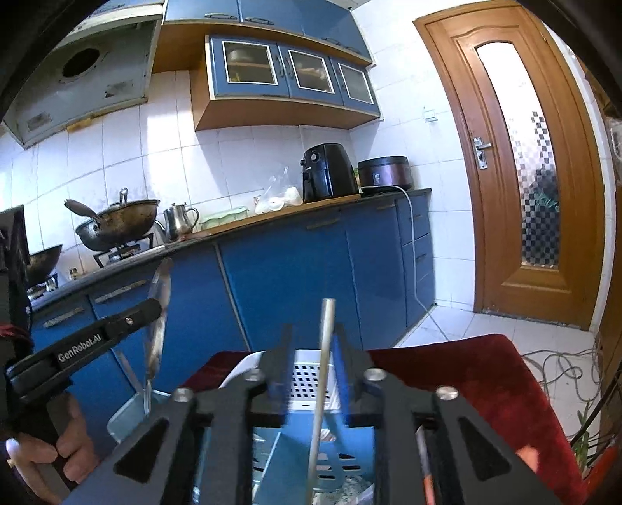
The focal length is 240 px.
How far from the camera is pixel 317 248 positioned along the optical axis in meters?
0.801

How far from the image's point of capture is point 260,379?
0.077m

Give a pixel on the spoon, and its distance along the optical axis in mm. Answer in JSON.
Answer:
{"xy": [156, 339], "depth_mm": 170}

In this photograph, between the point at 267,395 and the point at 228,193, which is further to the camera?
the point at 228,193

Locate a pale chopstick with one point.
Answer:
(324,349)

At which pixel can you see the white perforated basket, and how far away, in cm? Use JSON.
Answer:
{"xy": [311, 378], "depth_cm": 26.6}

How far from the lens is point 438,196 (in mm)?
1245

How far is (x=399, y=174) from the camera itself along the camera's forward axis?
1.178 meters

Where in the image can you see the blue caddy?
(311,439)

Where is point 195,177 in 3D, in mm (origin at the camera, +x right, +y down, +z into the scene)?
(-548, -435, 971)

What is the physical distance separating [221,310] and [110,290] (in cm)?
31.3

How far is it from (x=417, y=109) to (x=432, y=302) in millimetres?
1263

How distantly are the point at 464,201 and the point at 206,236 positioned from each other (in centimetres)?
131.0

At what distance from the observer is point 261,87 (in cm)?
78.8

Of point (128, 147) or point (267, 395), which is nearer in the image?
point (267, 395)

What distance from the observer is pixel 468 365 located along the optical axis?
0.267 m

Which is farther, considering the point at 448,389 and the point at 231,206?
the point at 231,206

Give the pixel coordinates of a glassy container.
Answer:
[132,408]

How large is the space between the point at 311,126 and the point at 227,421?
1604mm

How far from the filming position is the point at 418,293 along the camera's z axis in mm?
1298

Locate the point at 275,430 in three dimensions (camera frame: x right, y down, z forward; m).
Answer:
(-0.024, 0.104, 0.128)

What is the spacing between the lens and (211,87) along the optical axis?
2.215 feet
